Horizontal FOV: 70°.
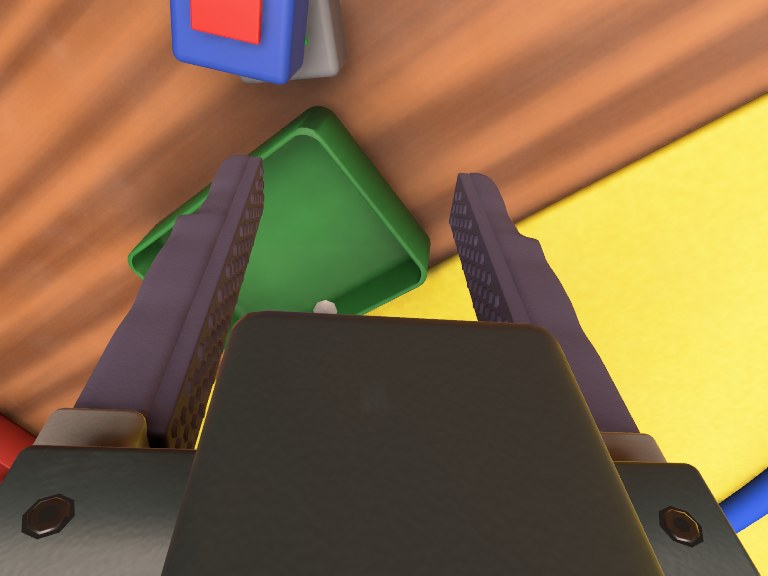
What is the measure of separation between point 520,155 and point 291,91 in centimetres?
11.8

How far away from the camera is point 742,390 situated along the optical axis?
1.094ft

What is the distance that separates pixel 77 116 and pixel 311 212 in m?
0.133

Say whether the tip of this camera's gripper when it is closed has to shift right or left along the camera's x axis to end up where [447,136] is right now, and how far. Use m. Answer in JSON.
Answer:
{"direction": "right", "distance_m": 0.039}

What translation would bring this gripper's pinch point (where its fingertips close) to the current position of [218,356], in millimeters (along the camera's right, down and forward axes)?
(-25, 43, -58)

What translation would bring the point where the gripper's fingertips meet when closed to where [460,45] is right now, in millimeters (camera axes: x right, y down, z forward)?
(42, -79, 80)

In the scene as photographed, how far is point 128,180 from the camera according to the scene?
0.311m

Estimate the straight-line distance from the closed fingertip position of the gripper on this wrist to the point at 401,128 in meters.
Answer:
0.118

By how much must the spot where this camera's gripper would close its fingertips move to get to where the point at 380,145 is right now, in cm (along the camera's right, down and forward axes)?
(0.6, -4.3, 11.3)

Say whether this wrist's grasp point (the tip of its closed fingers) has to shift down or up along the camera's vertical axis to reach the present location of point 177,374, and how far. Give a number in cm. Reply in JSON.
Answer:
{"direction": "down", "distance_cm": 4.3}

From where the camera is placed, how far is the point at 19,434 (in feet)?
1.517

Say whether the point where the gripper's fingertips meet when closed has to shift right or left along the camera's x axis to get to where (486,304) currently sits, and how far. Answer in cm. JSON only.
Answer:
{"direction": "right", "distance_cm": 3.1}

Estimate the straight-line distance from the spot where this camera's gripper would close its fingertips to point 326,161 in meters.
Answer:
0.124

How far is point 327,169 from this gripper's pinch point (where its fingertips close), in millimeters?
126

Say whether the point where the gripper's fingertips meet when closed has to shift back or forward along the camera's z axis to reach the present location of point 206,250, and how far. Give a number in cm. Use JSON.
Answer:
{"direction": "back", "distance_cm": 5.2}

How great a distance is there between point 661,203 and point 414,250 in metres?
0.123

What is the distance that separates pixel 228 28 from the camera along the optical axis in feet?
0.639

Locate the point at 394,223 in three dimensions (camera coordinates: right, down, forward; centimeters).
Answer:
(0.5, -3.2, 26.7)

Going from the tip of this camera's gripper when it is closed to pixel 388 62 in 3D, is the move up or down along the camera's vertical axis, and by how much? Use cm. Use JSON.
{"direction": "up", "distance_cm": 7.5}

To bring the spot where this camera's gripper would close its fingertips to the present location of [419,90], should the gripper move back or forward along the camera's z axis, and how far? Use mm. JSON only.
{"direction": "forward", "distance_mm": 94}
